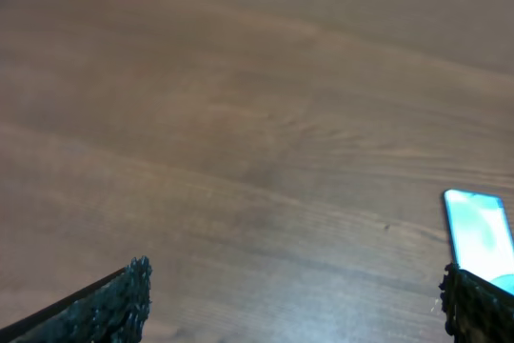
Compute the distance between the fingertips and the phone at (485, 255). Use mm. A rough figure will do. Return JSON. Answer: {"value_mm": 339}
